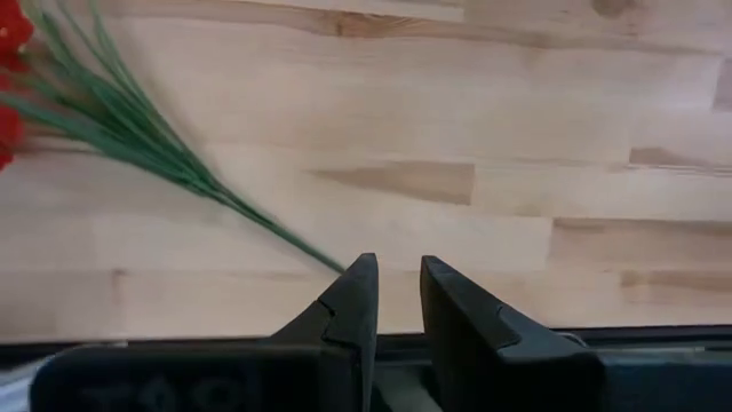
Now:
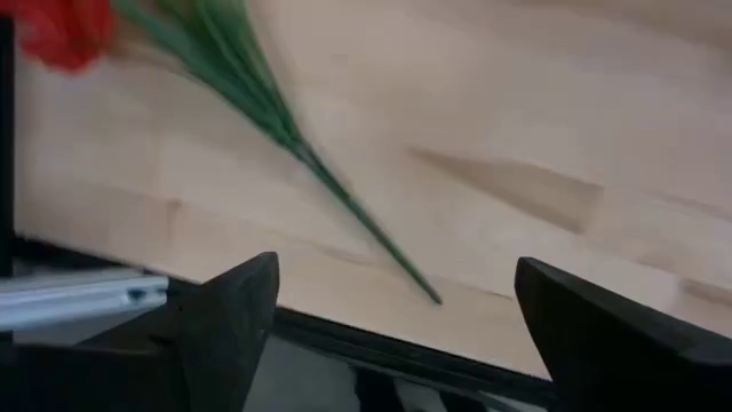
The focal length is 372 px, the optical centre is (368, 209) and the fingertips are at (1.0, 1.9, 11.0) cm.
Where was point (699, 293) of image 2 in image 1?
[567, 226]
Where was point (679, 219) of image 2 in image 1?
[536, 173]
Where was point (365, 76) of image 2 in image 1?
[260, 120]
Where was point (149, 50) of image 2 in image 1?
[62, 143]
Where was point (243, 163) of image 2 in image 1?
[172, 220]
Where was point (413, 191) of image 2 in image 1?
[326, 205]
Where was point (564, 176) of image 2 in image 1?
[442, 163]
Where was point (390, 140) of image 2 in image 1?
[293, 167]
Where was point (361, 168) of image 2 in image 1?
[278, 197]
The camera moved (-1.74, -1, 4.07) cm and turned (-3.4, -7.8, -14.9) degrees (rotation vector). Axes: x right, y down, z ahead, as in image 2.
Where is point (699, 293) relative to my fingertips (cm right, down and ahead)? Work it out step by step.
Same point in image 1: (567, 226)
Lens distortion: small
Corrected for the turn = (567, 226) rotated by (3.4, 7.8, 14.9) degrees = (626, 266)
Disparity in x = 626 − 699 = -73 px
Pixels from centre = 626 − 368 = 258 px
Depth = (focal length × move right − pixels from centre × move ahead) / disparity = (372 × (-1.74) − 258 × 4.07) / (-73) = (-647.28 − 1050.06) / (-73) = -1697.34 / (-73) = 23.3 cm
Right of the camera ≈ 21.0 cm
Down from the camera ≈ 5.4 cm
From the fingertips = (right, down, depth) − fingertips = (21.0, 5.4, 23.3) − (1.0, 1.9, 11.0) = (20.0, 3.5, 12.3) cm
Is that point where the fingertips would close? no
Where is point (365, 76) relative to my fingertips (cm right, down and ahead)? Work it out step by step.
Same point in image 1: (260, 120)
Lens distortion: small
Corrected for the turn = (260, 120) rotated by (3.4, 7.8, 14.9) degrees = (340, 81)
Disparity in x = 340 − 365 = -25 px
Pixels from centre = 340 − 368 = -28 px
Depth = (focal length × move right − pixels from centre × move ahead) / disparity = (372 × (-1.74) − (-28) × 4.07) / (-25) = (-647.28 − (-113.96)) / (-25) = -533.32 / (-25) = 21.3 cm
Right of the camera = (x − centre x) × depth / focal length = (365 − 368) × 21.3 / 372 = -0.2 cm
Down from the camera = (y − centre y) × depth / focal length = (76 − 209) × 21.3 / 372 = -7.6 cm
From the fingertips = (right, down, depth) − fingertips = (-0.2, -7.6, 21.3) − (1.0, 1.9, 11.0) = (-1.2, -9.5, 10.3) cm
Is that point where the fingertips would close? no
